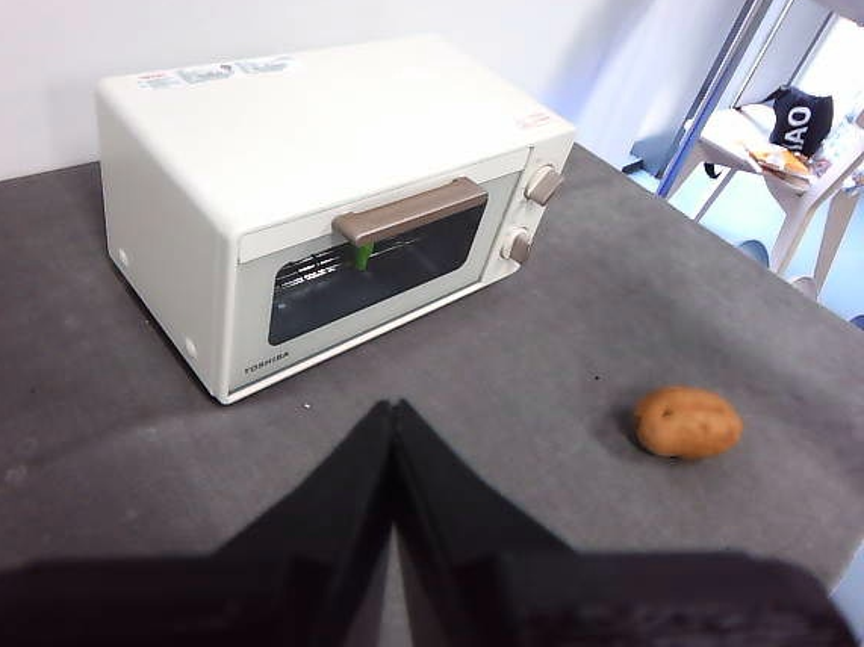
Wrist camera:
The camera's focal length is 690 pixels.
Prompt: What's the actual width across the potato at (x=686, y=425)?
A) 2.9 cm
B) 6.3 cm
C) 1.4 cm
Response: B)

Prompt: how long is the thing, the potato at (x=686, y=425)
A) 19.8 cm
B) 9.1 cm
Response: B)

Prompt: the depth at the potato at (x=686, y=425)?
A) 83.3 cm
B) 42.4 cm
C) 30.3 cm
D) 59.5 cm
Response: D)

